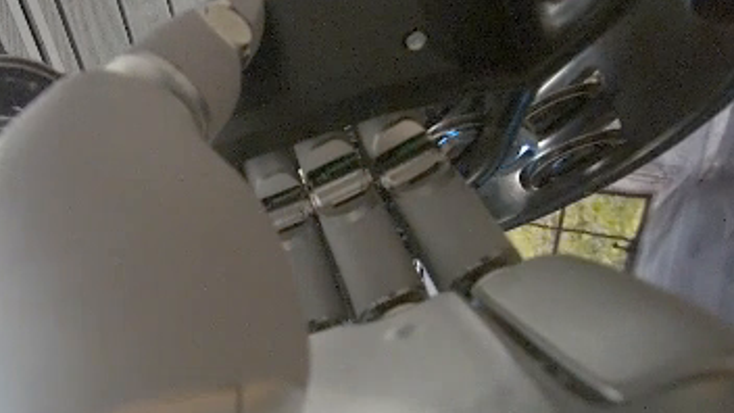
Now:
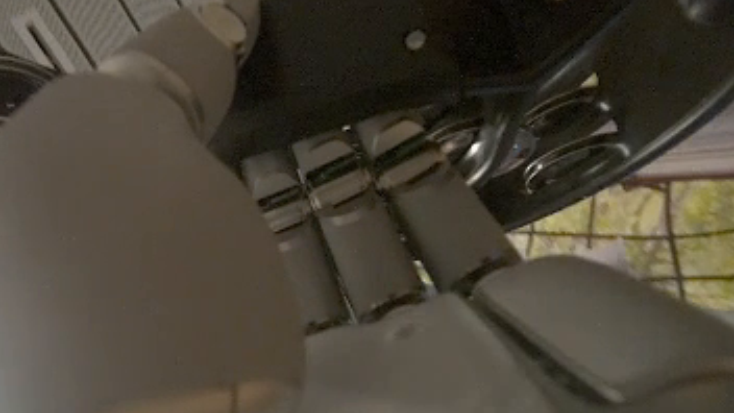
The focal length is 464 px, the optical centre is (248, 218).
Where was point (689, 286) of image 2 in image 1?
hidden
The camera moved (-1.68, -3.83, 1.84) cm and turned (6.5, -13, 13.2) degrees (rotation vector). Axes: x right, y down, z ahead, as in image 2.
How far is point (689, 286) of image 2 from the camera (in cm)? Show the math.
Same point in image 1: hidden, so can't triangulate
Depth ≈ 57.0 cm
